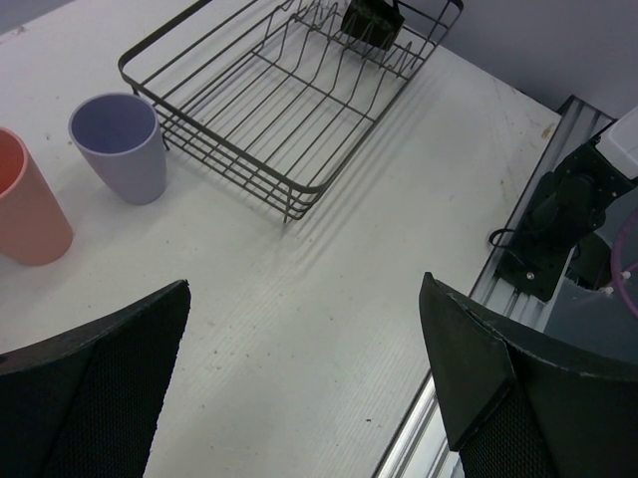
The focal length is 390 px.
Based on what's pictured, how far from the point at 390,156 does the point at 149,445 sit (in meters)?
0.478

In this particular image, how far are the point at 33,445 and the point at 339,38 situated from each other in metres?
0.667

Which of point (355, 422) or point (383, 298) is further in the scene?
point (383, 298)

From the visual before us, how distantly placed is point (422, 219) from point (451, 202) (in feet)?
0.175

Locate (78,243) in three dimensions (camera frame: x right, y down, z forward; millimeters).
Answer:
(-262, 1, 408)

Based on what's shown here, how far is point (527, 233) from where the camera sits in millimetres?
482

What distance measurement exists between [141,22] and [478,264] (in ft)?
1.937

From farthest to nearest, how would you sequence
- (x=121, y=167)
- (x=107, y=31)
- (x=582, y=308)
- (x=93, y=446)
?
(x=107, y=31), (x=582, y=308), (x=121, y=167), (x=93, y=446)

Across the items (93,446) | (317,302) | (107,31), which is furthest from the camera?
(107,31)

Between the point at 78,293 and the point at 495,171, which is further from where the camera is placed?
the point at 495,171

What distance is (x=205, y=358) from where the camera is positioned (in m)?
0.378

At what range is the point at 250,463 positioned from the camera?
1.132 ft

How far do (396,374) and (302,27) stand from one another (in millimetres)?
544

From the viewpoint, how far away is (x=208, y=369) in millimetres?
374

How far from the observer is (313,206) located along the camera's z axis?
0.476 metres

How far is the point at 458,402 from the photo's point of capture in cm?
11.1

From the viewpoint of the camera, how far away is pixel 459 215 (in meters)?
0.508

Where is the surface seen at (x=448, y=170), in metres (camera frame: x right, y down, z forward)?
(0.171, -0.099, 0.540)

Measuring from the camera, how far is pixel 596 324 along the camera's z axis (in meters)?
0.466

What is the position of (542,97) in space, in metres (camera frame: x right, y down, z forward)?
(0.384, -0.256, 0.679)

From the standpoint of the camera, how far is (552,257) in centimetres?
48.4

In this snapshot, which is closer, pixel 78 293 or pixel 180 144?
pixel 78 293

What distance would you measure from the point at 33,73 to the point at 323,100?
0.380 meters
